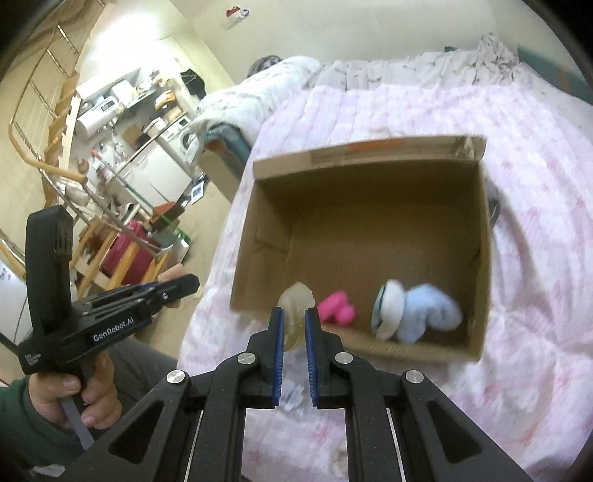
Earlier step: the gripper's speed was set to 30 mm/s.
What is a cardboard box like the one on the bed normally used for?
Storing or carrying things
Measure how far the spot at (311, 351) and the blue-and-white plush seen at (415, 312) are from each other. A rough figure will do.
14 centimetres
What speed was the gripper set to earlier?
The gripper's speed was set to 30 mm/s.
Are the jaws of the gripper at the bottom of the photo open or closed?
Slightly open
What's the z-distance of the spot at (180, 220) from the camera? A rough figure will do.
210 centimetres
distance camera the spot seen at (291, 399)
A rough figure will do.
24 centimetres
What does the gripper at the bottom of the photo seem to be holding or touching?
A soft, beige item
